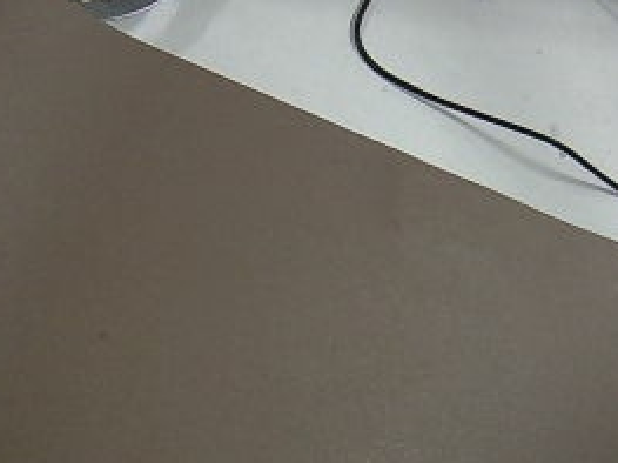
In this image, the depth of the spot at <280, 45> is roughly 57 cm.
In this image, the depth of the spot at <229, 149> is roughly 36 cm.
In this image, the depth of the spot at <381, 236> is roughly 37 cm.
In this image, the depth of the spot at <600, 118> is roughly 64 cm.
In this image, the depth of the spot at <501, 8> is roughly 66 cm.
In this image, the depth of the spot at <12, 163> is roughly 32 cm.
